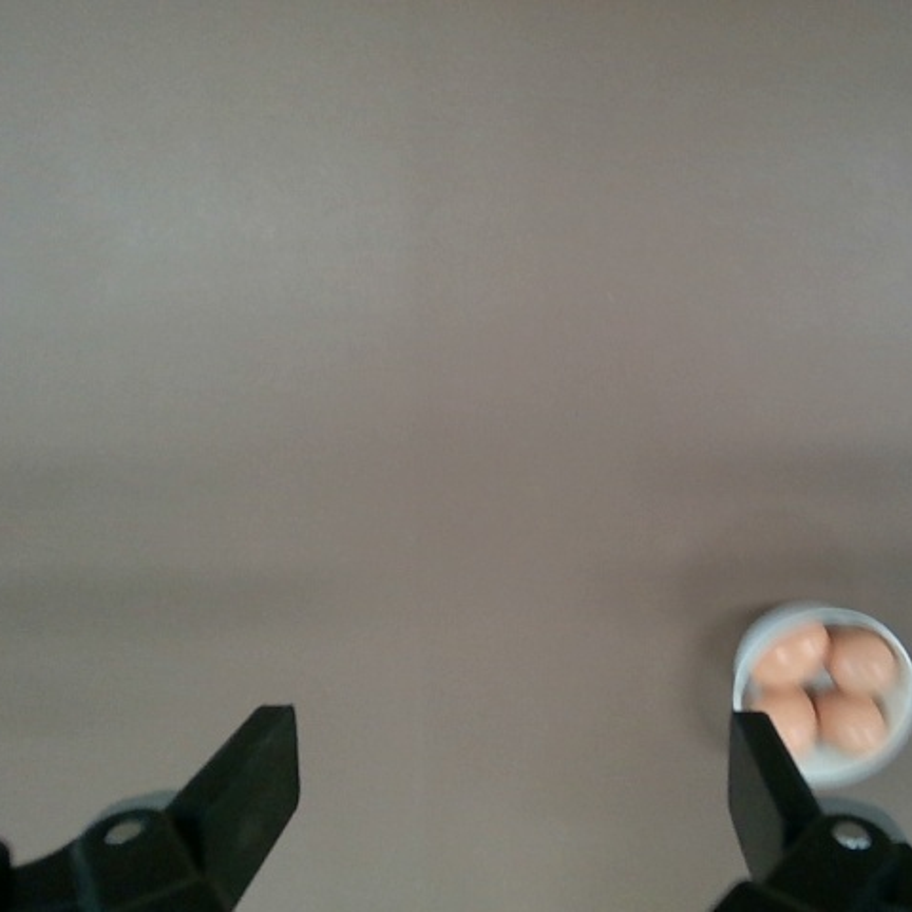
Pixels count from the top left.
Grasp planning: width of the orange-brown egg near (854, 726)? Answer: 4.3 cm
In this picture, how far from the camera is the orange-brown egg near (854, 726)? Answer: 47.3 cm
